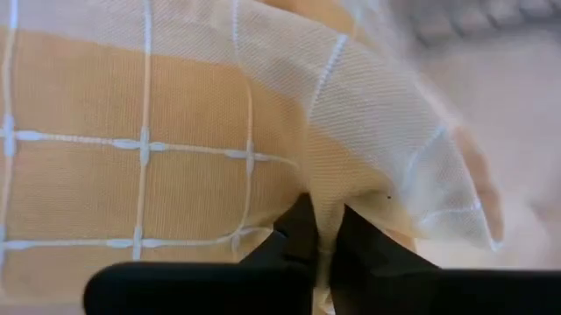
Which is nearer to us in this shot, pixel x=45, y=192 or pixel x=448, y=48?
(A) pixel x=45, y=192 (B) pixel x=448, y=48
(A) pixel x=45, y=192
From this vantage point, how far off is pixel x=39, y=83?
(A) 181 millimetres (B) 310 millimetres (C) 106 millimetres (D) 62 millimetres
(C) 106 millimetres
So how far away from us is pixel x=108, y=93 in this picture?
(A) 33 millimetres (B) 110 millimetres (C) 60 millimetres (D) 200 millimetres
(B) 110 millimetres
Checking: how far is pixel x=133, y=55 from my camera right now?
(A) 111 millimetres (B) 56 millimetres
(A) 111 millimetres
